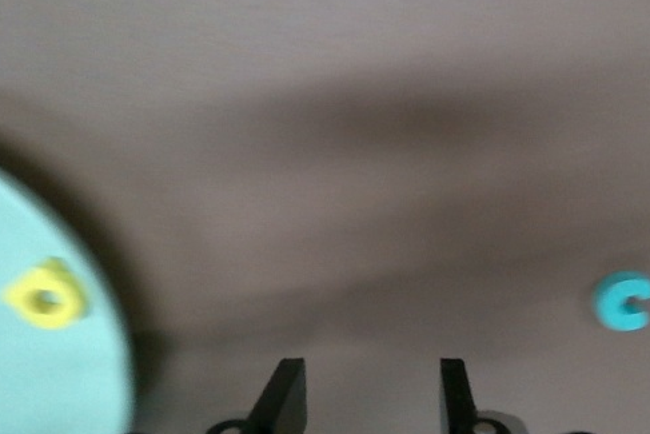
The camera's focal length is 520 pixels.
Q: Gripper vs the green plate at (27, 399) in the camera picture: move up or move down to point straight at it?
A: down
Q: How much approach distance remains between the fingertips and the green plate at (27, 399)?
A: ~5.0 centimetres
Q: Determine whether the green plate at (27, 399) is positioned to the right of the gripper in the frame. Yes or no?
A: no
